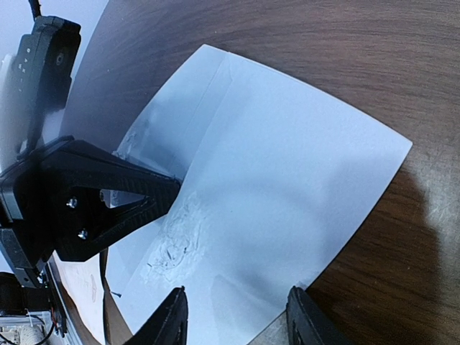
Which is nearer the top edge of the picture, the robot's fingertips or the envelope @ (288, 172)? The envelope @ (288, 172) is nearer the top of the picture than the robot's fingertips.
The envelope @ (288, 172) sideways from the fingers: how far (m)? Approximately 0.022 meters right.
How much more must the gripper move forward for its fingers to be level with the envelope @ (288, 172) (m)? The envelope @ (288, 172): 0.033 meters.
